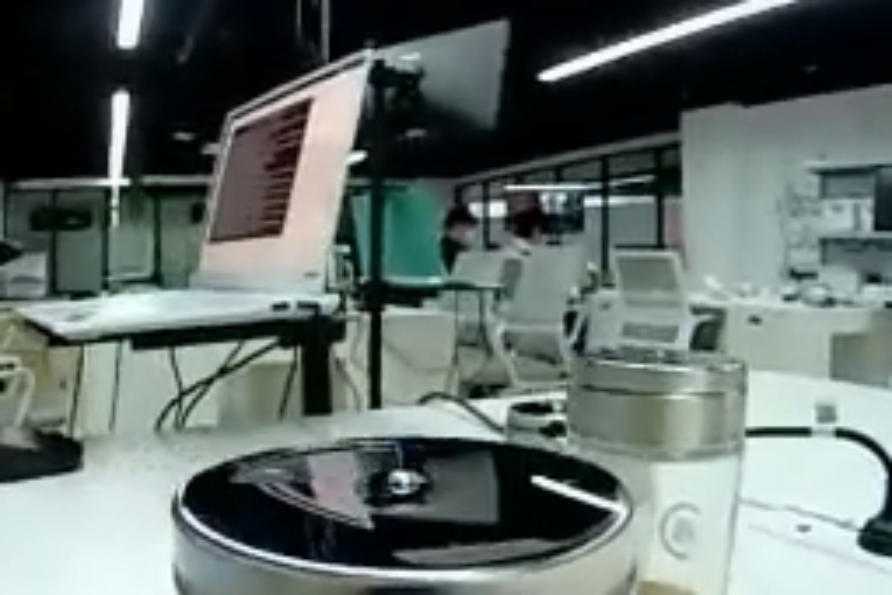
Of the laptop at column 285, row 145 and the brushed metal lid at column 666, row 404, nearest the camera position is the brushed metal lid.
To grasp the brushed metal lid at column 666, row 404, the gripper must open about 2.7 cm.
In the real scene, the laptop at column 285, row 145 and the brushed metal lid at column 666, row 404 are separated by 67.5 cm, point to point.
